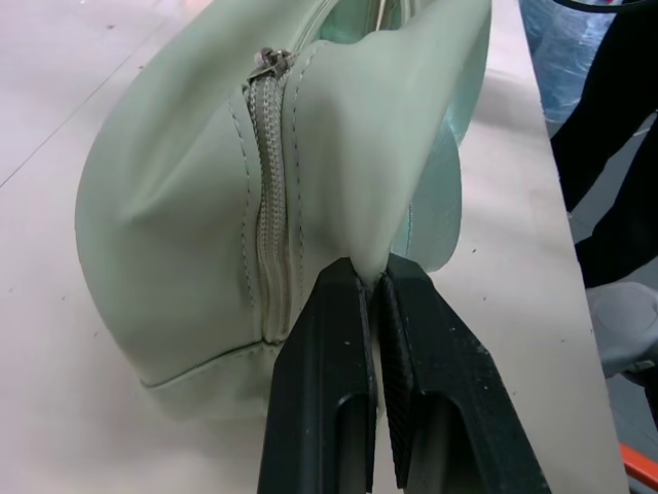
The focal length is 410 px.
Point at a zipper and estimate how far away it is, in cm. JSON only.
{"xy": [263, 93], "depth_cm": 9.0}
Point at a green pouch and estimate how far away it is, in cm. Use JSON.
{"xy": [236, 175], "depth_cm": 9.0}
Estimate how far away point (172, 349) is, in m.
0.111
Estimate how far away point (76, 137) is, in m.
0.300
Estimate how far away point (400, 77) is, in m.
0.089
